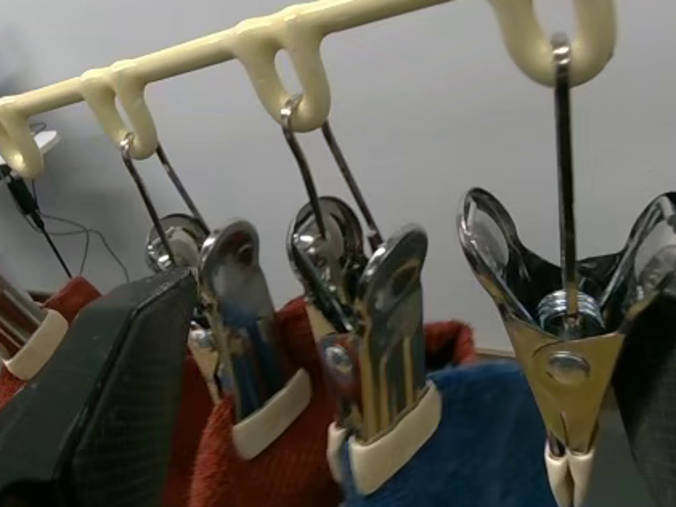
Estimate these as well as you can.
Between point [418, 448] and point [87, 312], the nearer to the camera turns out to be point [87, 312].
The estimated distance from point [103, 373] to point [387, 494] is 6.4 cm.
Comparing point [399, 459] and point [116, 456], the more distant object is point [399, 459].
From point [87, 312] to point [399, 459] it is 6.1 cm.
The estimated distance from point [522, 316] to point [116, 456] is 5.5 cm.
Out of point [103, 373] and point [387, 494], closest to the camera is point [103, 373].
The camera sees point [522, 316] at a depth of 8.9 cm.
